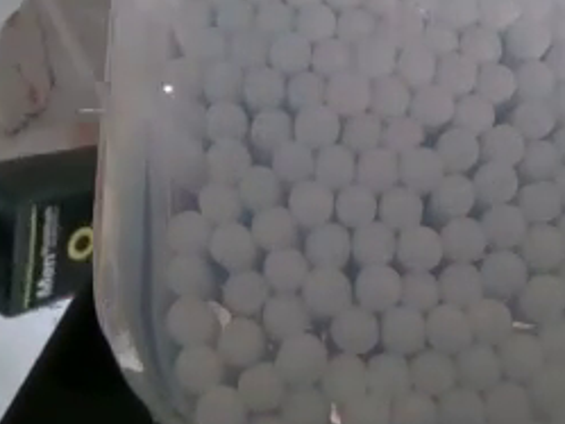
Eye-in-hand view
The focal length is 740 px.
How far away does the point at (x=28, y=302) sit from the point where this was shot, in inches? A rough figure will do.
12 inches.
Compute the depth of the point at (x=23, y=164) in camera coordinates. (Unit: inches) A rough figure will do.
13 inches.
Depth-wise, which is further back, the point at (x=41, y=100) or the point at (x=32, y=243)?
The point at (x=41, y=100).
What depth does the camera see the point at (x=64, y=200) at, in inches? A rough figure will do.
13 inches.
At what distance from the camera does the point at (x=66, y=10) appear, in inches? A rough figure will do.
16 inches.
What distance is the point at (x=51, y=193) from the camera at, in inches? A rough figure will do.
12 inches.
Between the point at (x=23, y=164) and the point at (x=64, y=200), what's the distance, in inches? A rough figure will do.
1 inch.
